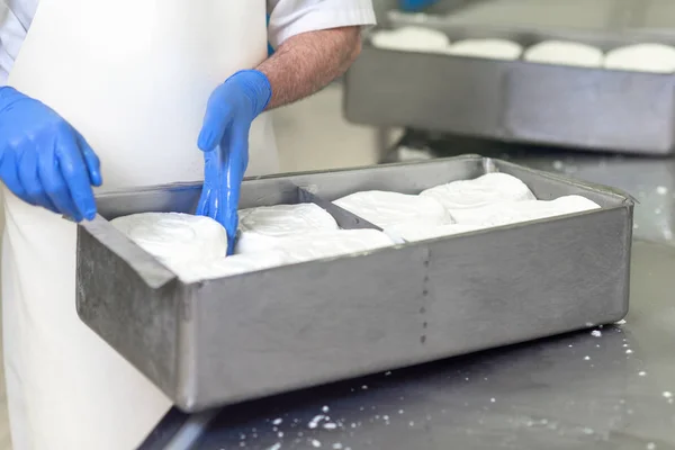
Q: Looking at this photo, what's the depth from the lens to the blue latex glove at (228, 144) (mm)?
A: Roughly 1673 mm.
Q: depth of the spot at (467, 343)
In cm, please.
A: Its depth is about 152.2 cm.
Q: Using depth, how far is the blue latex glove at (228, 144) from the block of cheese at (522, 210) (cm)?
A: I'd say 36.3 cm.
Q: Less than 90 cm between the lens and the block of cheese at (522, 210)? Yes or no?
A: no
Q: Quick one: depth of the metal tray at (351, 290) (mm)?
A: Its depth is about 1429 mm.
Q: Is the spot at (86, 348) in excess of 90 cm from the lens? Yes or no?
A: yes
